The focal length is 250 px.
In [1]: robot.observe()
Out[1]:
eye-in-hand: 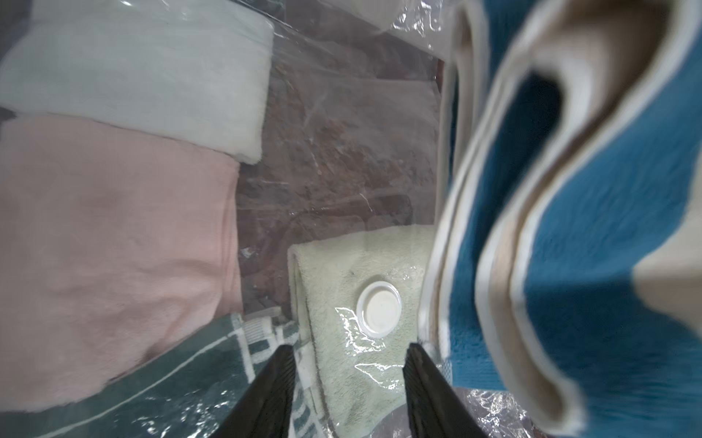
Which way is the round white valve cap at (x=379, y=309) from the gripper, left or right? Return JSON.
{"value": "right"}
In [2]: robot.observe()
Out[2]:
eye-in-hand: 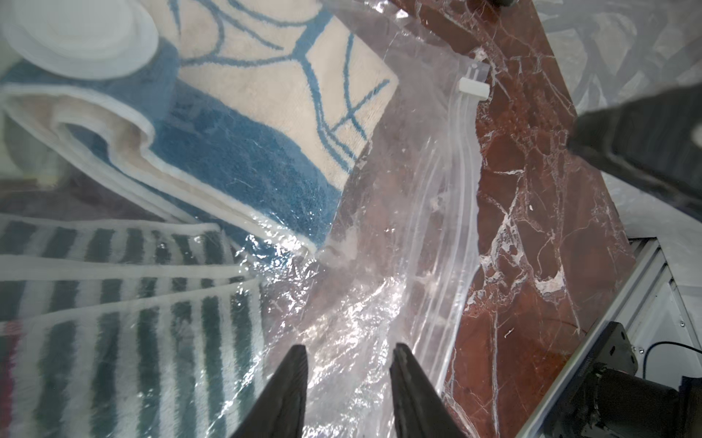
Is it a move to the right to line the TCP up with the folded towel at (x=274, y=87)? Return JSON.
{"value": false}
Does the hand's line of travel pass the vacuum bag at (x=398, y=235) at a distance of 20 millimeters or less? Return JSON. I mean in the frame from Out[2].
{"value": false}
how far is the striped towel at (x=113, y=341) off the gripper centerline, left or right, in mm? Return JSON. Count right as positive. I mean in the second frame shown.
{"right_mm": -121}
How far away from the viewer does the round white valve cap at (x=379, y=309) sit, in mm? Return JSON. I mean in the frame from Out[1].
{"value_mm": 274}
